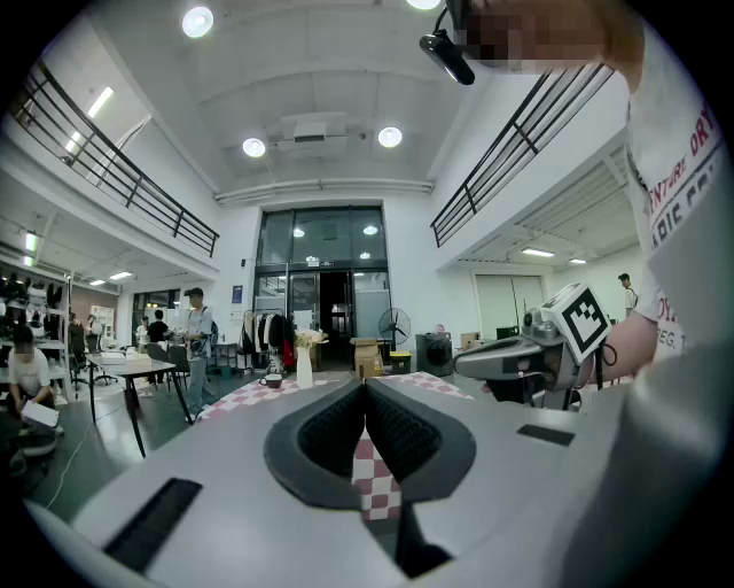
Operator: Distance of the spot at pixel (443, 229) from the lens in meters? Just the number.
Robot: 3.74
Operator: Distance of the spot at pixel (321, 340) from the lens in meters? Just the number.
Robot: 0.99
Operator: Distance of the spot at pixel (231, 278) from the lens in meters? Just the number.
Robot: 3.59
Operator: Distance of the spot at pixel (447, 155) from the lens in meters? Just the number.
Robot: 3.18
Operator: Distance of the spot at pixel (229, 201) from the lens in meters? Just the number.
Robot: 3.75
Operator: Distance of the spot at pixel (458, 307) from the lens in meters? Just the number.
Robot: 3.84
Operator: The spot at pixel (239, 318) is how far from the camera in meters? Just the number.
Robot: 3.44
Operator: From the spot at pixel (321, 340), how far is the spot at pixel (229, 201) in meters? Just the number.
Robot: 5.22
